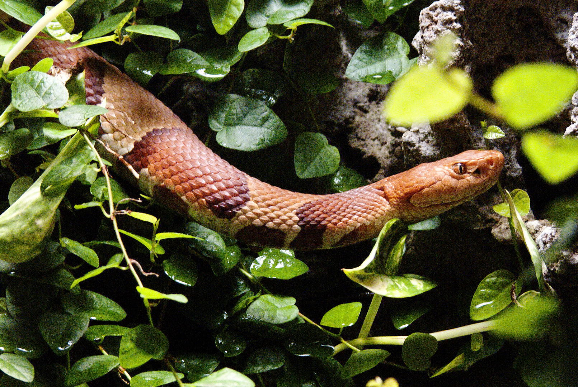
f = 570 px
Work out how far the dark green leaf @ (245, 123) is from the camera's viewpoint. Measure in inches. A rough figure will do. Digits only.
8

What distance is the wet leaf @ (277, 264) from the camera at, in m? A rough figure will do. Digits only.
0.19

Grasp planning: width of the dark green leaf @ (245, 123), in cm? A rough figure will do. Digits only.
2

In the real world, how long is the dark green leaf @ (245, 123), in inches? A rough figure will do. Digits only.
1

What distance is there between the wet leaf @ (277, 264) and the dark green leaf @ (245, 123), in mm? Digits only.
53

